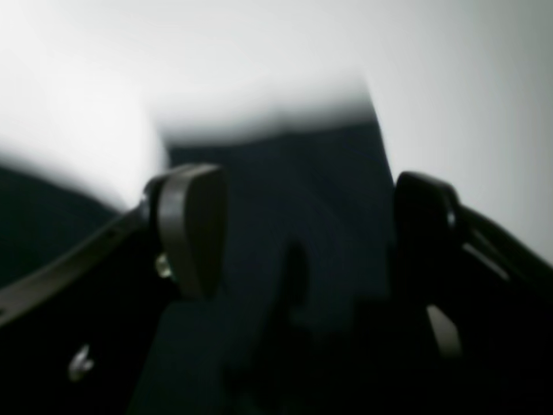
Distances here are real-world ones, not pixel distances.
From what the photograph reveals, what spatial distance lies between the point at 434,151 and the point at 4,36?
1.172ft

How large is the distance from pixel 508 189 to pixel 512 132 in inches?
1.98

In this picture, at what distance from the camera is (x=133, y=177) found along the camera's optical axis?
0.802ft

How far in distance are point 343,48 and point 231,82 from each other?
98mm

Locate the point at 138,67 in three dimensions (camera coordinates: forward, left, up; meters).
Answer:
(0.263, 0.109, 0.112)

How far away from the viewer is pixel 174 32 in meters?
0.269

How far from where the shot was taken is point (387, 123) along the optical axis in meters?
0.247

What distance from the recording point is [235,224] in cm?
23.3

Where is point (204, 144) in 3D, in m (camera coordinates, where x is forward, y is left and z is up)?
(0.248, 0.054, 0.048)

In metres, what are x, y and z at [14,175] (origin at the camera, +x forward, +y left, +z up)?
(0.248, 0.191, 0.023)

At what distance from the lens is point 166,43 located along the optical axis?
266 millimetres

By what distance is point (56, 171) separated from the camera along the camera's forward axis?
247mm

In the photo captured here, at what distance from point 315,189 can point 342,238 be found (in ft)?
0.136

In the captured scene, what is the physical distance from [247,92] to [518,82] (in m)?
0.231

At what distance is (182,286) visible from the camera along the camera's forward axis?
8.1 centimetres

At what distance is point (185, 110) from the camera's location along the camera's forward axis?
25.4 centimetres

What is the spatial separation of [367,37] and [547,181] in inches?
7.45

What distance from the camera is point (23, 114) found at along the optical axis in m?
0.257
